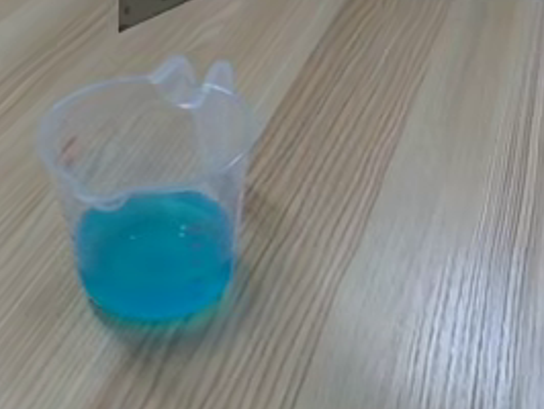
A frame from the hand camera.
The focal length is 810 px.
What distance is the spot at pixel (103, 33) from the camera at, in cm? Approximately 60.7cm.
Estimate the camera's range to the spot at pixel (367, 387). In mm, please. The depth is 342mm.
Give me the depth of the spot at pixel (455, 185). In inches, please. Close to 18.2in.
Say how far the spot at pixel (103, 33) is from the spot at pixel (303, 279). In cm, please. I'd say 30.6cm.
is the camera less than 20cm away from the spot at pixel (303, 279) No
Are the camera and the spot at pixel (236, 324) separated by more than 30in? No
